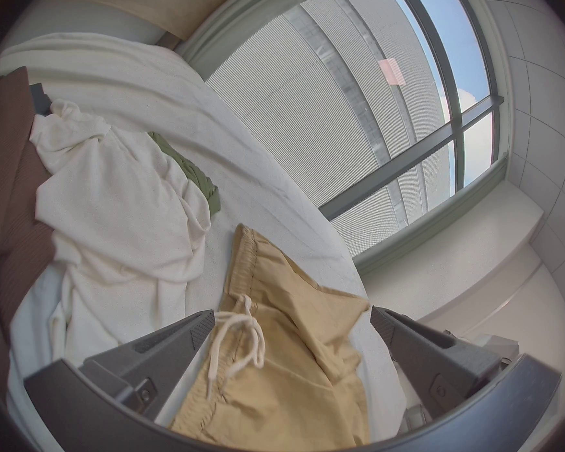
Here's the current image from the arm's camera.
**Question:** Estimate the distance from the camera to the surface at (407, 154). Answer in cm. Round it. Answer in JSON.
**Answer:** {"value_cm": 115}

**Question:** Estimate the distance from the camera to the surface at (195, 204). Answer in cm. Round it. Answer in JSON.
**Answer:** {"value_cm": 20}

**Question:** Estimate the distance from the camera to the surface at (205, 319). Answer in cm. Round it. Answer in JSON.
**Answer:** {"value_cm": 8}

**Question:** Estimate the distance from the camera to the surface at (330, 359). Answer in cm. Round it. Answer in JSON.
**Answer:** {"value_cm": 22}

**Question:** Estimate the distance from the camera to the surface at (343, 217). Answer in cm. Round it. Answer in JSON.
**Answer:** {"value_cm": 149}

**Question:** Estimate the distance from the camera to the surface at (376, 264). Answer in cm. Round it. Answer in JSON.
**Answer:** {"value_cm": 176}

**Question:** How far does the camera sit from the surface at (439, 254), in cm? Round it. Answer in JSON.
**Answer:** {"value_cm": 145}

**Question:** For the log: distance between the surface at (439, 254) and the surface at (330, 359), in cm? Round it. Answer in JSON.
**Answer:** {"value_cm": 211}

